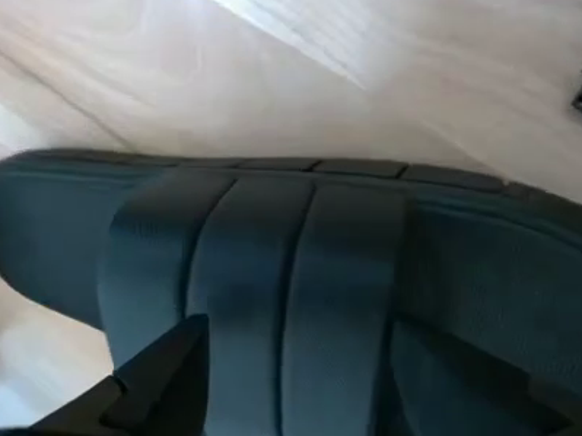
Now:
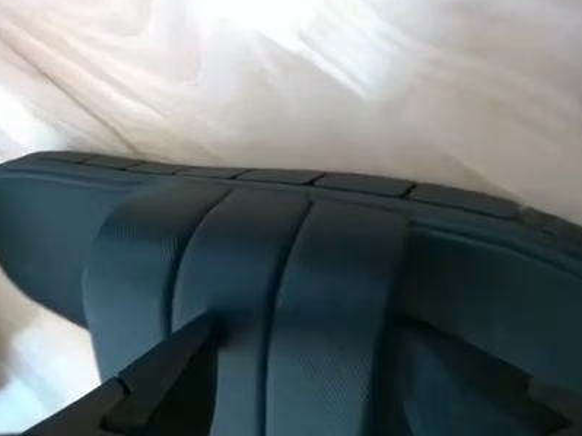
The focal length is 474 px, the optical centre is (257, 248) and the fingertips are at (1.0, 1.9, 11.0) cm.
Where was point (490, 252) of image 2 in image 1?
[480, 220]
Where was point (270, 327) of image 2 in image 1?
[284, 313]
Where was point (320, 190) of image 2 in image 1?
[320, 175]
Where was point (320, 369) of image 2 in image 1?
[329, 348]
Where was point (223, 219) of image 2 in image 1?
[232, 208]
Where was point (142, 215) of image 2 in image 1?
[152, 207]
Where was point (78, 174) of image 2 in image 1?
[76, 170]
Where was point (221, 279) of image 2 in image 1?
[233, 269]
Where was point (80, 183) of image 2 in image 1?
[80, 179]
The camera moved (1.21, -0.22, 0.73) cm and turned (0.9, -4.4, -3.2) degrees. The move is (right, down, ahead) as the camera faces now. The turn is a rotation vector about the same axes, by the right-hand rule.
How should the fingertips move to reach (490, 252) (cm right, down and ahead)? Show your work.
In image 1: (480, 220)
Lens distortion: small
Without the rotation = (480, 220) rotated by (-0.9, 4.4, 3.2) degrees = (527, 241)
Parallax in x = 527 − 490 = 37 px
Pixels from centre = 527 − 257 = 270 px
Depth = (focal length × move right − pixels from centre × move ahead) ÷ parallax = (474 × 1.21 − 270 × 0.73) ÷ 37 = (573.54 − 197.1) ÷ 37 = 376.44 ÷ 37 = 10.2 cm
Right of the camera = (x − centre x) × depth ÷ focal length = (490 − 257) × 10.2 ÷ 474 = 5.0 cm
Down from the camera = (y − centre y) × depth ÷ focal length = (252 − 248) × 10.2 ÷ 474 = 0.1 cm
From the fingertips = (right, down, depth) − fingertips = (5.0, 0.1, 10.2) − (1.0, 1.9, 11.0) = (4.0, -1.8, -0.8) cm
Between the fingers? no
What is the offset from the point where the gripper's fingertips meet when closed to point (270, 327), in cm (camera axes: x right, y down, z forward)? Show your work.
In image 1: (284, 313)
Lens distortion: small
Without the rotation = (284, 313) rotated by (-0.9, 4.4, 3.2) degrees = (317, 324)
Parallax in x = 317 − 270 = 47 px
Pixels from centre = 317 − 257 = 60 px
Depth = (focal length × move right − pixels from centre × move ahead) ÷ parallax = (474 × 1.21 − 60 × 0.73) ÷ 47 = (573.54 − 43.8) ÷ 47 = 529.74 ÷ 47 = 11.3 cm
Right of the camera = (x − centre x) × depth ÷ focal length = (270 − 257) × 11.3 ÷ 474 = 0.3 cm
Down from the camera = (y − centre y) × depth ÷ focal length = (327 − 248) × 11.3 ÷ 474 = 1.9 cm
From the fingertips = (right, down, depth) − fingertips = (0.3, 1.9, 11.3) − (1.0, 1.9, 11.0) = (-0.7, 0.0, 0.3) cm
Between the fingers? yes
